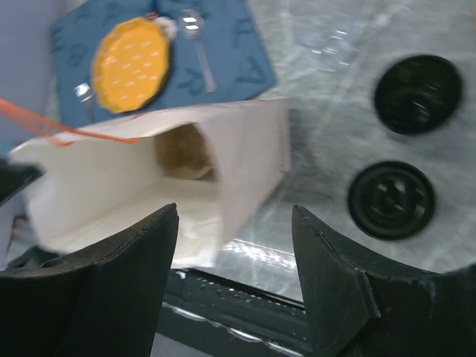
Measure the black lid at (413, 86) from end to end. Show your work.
True span ≈ 8.1 cm
Endpoints: (401, 61), (434, 127)
Apparent span = √((434 - 401)² + (127 - 61)²) = 74 px
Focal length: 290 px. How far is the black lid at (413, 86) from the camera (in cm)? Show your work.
Depth = focal length · true span / apparent span = 290 · 8.1 / 74 = 31.7 cm
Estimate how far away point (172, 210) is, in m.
0.143
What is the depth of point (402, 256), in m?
0.389
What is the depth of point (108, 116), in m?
0.613
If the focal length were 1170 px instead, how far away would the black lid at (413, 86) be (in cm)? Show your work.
Depth = focal length · true span / apparent span = 1170 · 8.1 / 74 = 128.1 cm
